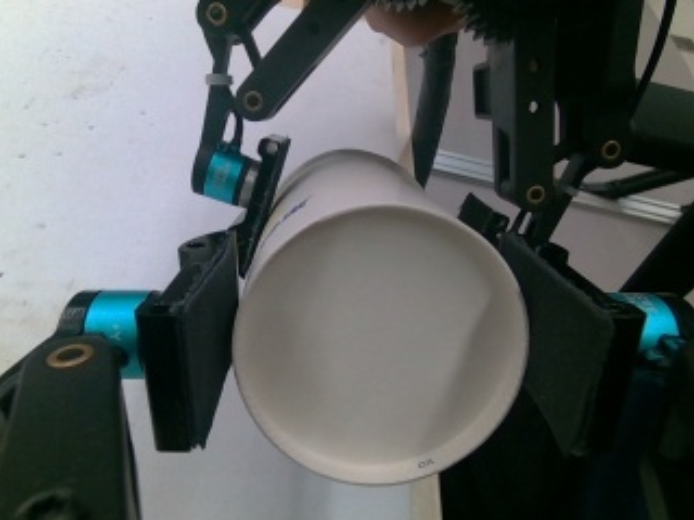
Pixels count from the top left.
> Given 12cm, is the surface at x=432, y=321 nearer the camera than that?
yes
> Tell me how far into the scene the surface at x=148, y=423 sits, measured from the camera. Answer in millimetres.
approx. 192mm
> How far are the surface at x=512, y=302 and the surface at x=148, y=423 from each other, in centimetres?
approx. 16.7cm
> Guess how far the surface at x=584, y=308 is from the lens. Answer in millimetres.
approx. 77mm
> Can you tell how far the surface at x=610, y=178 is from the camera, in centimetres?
approx. 123.3cm
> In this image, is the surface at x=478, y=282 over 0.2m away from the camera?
no
